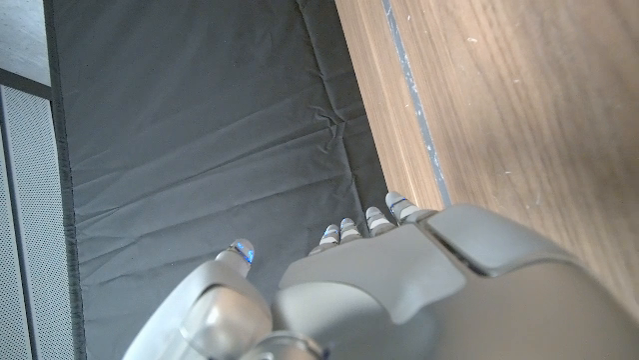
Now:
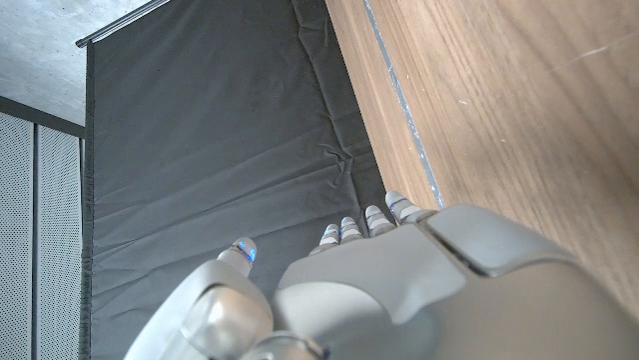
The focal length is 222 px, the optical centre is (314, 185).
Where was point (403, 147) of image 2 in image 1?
[399, 105]
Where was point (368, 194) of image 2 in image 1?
[361, 159]
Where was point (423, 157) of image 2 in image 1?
[421, 113]
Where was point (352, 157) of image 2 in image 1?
[345, 121]
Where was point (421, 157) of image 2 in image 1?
[418, 114]
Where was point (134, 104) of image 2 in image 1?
[104, 60]
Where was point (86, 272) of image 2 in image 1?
[70, 240]
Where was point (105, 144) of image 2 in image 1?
[76, 105]
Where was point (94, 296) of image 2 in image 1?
[81, 263]
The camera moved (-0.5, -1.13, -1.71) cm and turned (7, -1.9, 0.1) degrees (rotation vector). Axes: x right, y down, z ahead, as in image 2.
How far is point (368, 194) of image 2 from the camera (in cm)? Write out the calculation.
Match in image 1: (361, 159)
Lens distortion: small
Corrected for the turn = (361, 159) rotated by (-7, 1.9, -0.1) degrees = (368, 186)
Parallax in y = 186 - 194 = -8 px, too small to triangulate
Depth by eye ≈ 51.3 cm
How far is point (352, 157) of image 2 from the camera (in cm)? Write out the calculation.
Match in image 1: (345, 121)
Lens distortion: small
Corrected for the turn = (345, 121) rotated by (-7, 1.9, -0.1) degrees = (352, 149)
Parallax in y = 149 - 157 = -8 px, too small to triangulate
Depth by eye ≈ 53.6 cm
